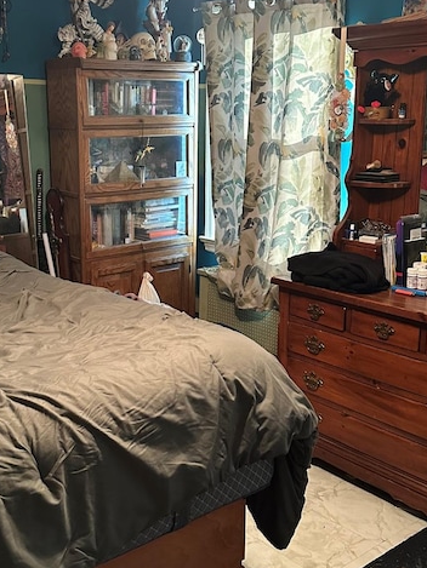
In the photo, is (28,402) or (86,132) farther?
(86,132)

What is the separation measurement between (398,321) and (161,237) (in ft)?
6.42

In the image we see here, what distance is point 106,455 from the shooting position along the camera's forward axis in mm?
1699

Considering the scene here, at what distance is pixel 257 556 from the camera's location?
8.40 feet

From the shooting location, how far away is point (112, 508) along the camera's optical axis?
5.57 feet

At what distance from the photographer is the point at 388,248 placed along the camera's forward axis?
120 inches

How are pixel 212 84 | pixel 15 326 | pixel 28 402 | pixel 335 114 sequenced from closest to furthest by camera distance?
1. pixel 28 402
2. pixel 15 326
3. pixel 335 114
4. pixel 212 84

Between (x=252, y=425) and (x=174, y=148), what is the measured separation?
2.75m

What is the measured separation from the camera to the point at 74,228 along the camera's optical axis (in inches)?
161

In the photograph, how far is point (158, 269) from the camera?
14.5ft

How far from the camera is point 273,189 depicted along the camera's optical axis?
3.92m

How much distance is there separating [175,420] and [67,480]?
0.34 metres

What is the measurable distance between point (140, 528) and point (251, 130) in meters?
2.60

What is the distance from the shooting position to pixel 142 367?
192 cm

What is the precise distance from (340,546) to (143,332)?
1093mm

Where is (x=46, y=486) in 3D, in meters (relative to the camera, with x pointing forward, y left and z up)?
(1.58, 0.37, -0.44)

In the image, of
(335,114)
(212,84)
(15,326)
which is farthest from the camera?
(212,84)

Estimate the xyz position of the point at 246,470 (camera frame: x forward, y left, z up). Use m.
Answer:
(2.07, -0.09, -0.53)

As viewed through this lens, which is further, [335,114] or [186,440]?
[335,114]

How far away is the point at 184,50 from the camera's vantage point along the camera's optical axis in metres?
4.39

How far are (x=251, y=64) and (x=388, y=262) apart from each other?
4.93 ft

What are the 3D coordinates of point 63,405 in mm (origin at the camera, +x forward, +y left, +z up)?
(1695, 353, -286)
